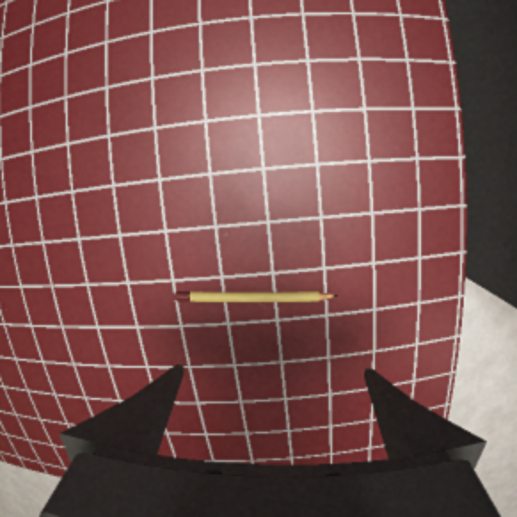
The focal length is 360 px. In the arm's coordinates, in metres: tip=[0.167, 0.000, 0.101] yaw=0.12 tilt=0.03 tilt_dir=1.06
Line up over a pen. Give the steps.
Pen: pixel (251, 295)
Spot straight below the gripper: (273, 302)
Gap right in the picture ~ -0.014 m
Gap up in the picture ~ 0.008 m
Picture right, in the arm's axes = (cos(yaw), sin(yaw)) = (cos(0.12), sin(0.12)) = (0.993, 0.120)
Picture up, in the arm's axes = (-sin(yaw), cos(yaw)) = (-0.120, 0.993)
Move = gap right * picture right + gap up * picture up = -0.014 * (0.993, 0.120) + 0.008 * (-0.120, 0.993) = (-0.015, 0.006) m
Target = tip + move = (0.167, 0.000) + (-0.015, 0.006) = (0.152, 0.006) m
Length of the move = sqrt((-0.015)**2 + 0.006**2) = 0.016 m
Already lined up (within 0.02 m)? 0.016 < 0.02, so yes
